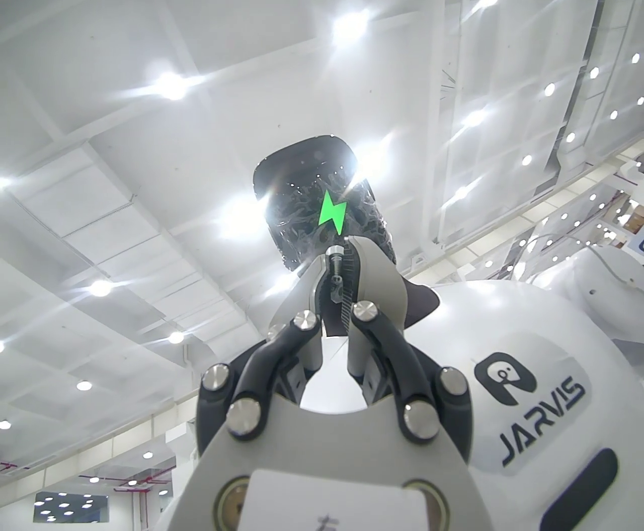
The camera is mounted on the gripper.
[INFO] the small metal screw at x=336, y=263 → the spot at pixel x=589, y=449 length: 0.18 metres
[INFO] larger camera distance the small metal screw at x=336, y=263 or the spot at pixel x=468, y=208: the spot at pixel x=468, y=208
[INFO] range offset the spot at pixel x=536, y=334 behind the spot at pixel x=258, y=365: 0.10 metres
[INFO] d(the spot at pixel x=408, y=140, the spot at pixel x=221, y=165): 2.68 metres
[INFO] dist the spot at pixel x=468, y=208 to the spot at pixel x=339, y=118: 3.08 metres
